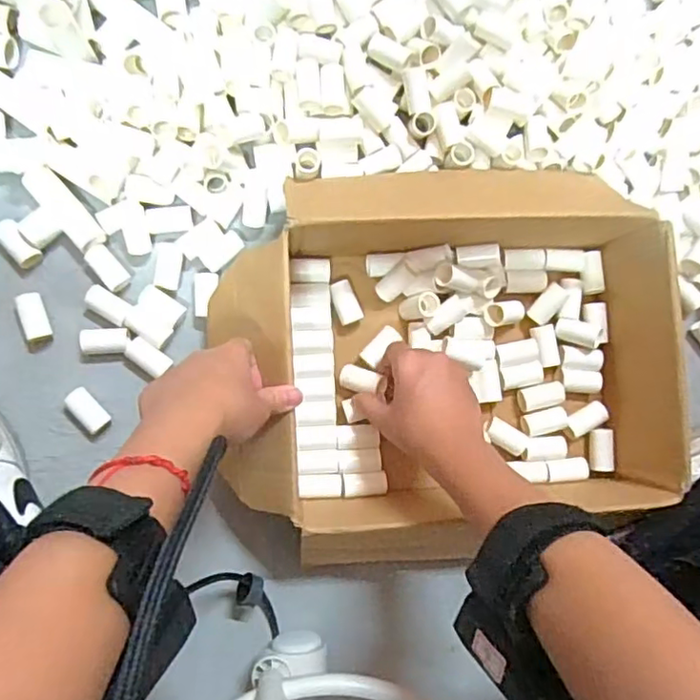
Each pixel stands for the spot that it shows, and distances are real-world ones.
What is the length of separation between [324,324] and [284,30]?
0.235 meters

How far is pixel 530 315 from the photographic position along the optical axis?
504 mm

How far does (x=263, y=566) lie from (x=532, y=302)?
0.310 meters

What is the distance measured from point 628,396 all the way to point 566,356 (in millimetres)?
58

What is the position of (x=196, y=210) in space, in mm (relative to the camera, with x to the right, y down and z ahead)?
(-123, -112, 483)

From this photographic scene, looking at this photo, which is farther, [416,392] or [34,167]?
[34,167]

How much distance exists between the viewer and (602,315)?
50.5 centimetres

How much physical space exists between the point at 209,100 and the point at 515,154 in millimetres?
249

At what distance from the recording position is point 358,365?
1.589 feet

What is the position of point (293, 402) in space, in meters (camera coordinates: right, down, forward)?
(-0.037, 0.035, 0.393)

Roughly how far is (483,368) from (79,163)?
357 mm

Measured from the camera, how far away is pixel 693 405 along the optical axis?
55.3 centimetres

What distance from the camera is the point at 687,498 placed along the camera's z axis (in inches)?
16.64

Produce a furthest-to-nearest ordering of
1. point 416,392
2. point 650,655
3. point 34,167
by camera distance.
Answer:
point 34,167 > point 416,392 > point 650,655

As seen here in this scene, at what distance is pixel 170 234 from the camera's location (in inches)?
19.17

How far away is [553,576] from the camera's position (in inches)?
10.23

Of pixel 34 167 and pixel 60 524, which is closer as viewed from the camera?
pixel 60 524

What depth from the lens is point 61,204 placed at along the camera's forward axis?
1.543 ft

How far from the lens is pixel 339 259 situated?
1.632 feet

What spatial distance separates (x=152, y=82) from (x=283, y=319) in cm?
21.2

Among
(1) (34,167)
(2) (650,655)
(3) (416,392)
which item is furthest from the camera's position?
(1) (34,167)

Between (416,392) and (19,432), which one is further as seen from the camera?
(19,432)

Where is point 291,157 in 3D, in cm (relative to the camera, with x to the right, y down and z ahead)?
(-4.8, -15.7, 49.1)
